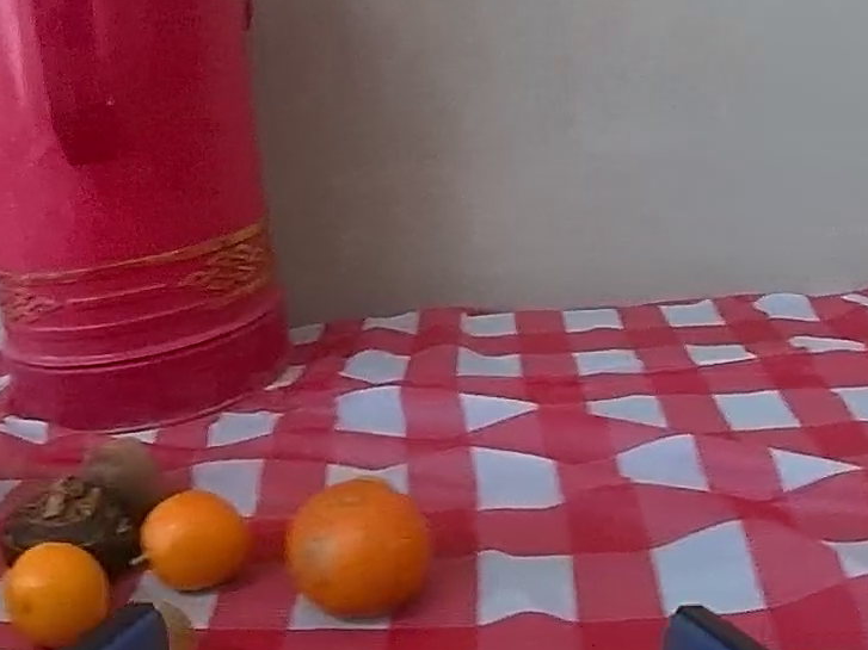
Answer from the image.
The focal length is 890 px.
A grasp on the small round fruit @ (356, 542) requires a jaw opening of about 4.0 cm.
